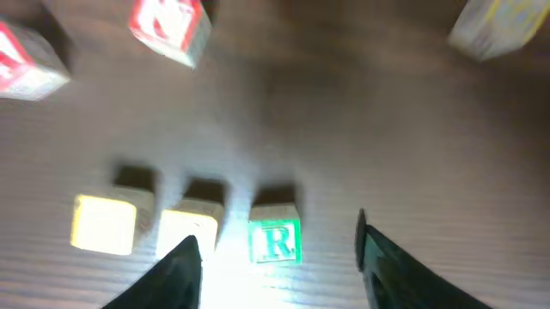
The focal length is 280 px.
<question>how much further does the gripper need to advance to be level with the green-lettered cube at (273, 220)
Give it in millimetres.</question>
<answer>57 millimetres</answer>
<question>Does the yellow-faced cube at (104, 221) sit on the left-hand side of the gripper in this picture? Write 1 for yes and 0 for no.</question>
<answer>1</answer>
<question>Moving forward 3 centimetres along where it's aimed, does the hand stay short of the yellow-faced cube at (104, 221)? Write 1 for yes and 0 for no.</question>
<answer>1</answer>
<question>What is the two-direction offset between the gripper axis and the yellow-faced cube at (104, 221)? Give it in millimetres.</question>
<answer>Left 94 millimetres and down 28 millimetres</answer>
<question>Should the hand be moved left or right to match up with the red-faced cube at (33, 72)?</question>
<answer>Left</answer>
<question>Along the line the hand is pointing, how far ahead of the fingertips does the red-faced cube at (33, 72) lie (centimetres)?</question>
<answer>8.4 centimetres</answer>
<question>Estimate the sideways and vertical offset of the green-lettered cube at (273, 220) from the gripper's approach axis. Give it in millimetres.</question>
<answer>Right 1 millimetre and down 30 millimetres</answer>
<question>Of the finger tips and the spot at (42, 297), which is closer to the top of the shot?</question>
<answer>The finger tips</answer>
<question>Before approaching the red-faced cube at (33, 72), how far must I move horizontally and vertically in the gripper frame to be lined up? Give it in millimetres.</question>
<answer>Left 132 millimetres and up 48 millimetres</answer>
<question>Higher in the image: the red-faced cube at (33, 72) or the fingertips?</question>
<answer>The red-faced cube at (33, 72)</answer>
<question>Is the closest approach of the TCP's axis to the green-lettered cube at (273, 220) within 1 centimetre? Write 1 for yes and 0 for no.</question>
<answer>0</answer>
